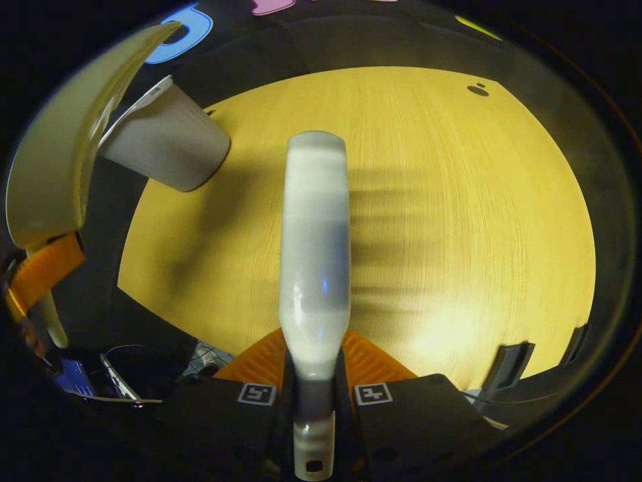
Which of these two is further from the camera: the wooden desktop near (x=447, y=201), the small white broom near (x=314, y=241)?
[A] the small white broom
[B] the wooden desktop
[B] the wooden desktop
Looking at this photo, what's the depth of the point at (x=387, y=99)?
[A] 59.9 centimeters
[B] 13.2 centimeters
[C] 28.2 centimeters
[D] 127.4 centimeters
[C] 28.2 centimeters
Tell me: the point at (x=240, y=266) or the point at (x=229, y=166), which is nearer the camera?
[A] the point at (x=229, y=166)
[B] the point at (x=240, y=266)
[B] the point at (x=240, y=266)
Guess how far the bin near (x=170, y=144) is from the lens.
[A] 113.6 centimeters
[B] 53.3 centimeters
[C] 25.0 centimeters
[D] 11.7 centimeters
[C] 25.0 centimeters
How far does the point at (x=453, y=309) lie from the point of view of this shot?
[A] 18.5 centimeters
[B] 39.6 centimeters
[A] 18.5 centimeters
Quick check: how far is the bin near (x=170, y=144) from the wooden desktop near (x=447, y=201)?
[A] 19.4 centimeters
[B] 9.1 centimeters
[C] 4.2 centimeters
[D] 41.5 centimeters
[D] 41.5 centimeters
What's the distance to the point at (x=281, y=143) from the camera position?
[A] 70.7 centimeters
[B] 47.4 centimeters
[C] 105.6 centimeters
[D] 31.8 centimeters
[D] 31.8 centimeters
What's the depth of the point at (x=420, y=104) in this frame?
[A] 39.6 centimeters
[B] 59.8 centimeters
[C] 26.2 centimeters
[C] 26.2 centimeters
